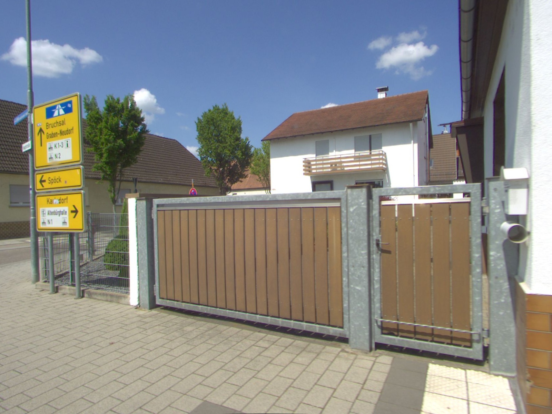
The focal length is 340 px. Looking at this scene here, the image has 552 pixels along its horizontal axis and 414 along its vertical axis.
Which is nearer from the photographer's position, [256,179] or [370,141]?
[370,141]

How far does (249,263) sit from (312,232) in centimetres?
91

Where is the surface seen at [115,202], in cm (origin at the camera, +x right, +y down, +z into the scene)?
(-1135, -29, 2350)

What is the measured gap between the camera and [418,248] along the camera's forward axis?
3.29 m

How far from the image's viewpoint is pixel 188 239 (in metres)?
4.62

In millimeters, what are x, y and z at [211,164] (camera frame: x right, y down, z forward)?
(-6553, -4167, 34234)

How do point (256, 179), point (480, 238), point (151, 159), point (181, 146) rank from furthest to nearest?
point (256, 179)
point (181, 146)
point (151, 159)
point (480, 238)

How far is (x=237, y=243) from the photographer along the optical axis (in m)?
4.24

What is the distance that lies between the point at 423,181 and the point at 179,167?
22742 mm

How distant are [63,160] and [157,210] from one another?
2.12 m

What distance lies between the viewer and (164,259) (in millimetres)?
4881

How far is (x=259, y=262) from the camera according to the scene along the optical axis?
4.09 metres

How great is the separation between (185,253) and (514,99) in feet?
13.4

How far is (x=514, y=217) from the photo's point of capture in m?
2.58

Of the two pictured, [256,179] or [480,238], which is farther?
[256,179]

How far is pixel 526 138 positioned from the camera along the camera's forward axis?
2.68 metres

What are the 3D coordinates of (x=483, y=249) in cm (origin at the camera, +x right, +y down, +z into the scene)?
(183, 36, 305)

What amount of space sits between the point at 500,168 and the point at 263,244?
3.80 meters

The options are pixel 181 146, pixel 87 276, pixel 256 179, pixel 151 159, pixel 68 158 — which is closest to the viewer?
pixel 68 158

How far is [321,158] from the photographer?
77.6 feet

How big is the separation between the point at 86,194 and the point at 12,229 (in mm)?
19209

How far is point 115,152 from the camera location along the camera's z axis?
867 inches
